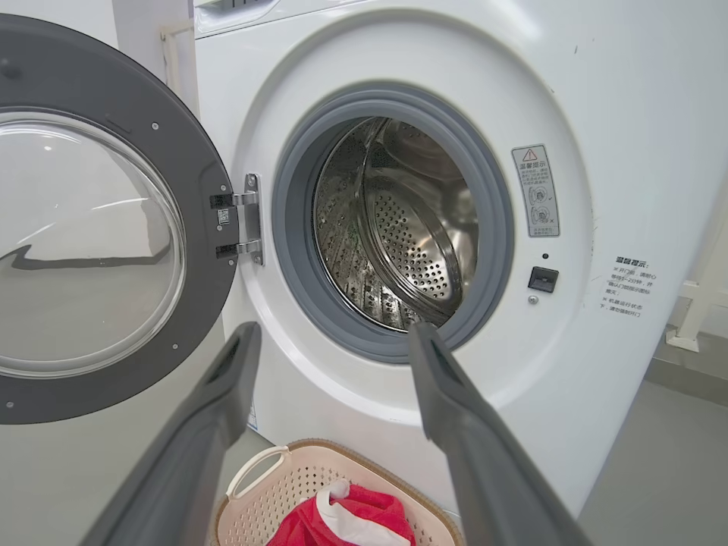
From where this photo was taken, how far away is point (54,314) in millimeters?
391 millimetres
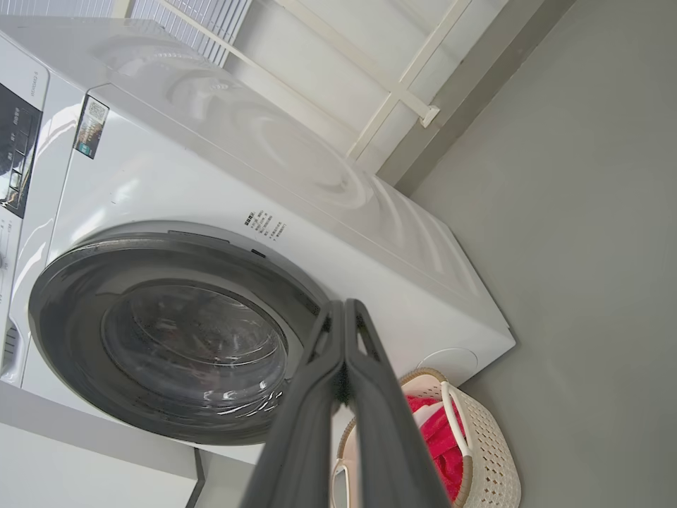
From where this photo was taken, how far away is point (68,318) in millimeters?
482 millimetres
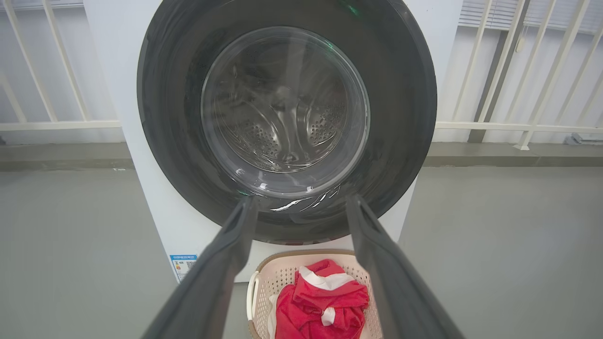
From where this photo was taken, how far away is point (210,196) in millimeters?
466 millimetres
